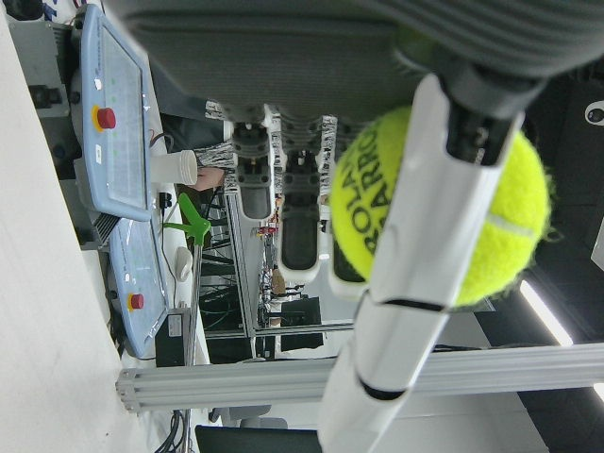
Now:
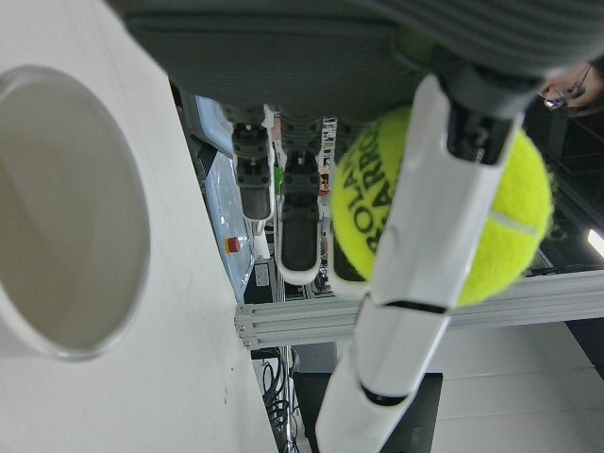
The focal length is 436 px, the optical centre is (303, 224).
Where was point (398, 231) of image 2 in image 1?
moved
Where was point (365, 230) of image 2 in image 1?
moved
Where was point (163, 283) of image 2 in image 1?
[17, 364]
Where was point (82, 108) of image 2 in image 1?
out of view
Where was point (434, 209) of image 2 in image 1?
moved
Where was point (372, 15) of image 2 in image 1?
on the gripper
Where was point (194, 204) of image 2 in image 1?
[74, 277]
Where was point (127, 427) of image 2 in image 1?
out of view
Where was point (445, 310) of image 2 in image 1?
on the gripper
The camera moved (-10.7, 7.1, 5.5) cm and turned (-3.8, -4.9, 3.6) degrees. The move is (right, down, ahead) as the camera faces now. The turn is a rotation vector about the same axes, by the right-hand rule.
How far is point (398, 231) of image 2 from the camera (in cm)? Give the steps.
In image 1: it moved, so can't triangulate
Depth by eye ≈ 7.9 cm
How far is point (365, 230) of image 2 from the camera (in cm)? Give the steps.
In image 1: it moved, so can't triangulate
Depth by eye ≈ 9.9 cm
